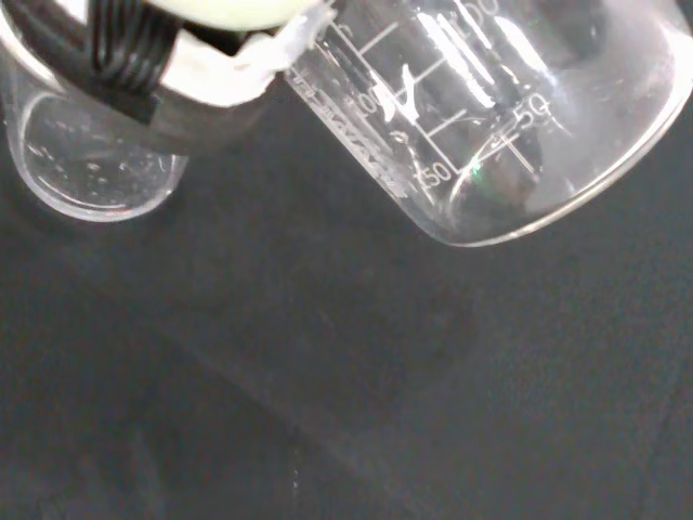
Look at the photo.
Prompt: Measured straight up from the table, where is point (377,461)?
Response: Its height is 0.0 cm.

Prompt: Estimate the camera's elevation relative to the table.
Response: It's 26.2 cm up.

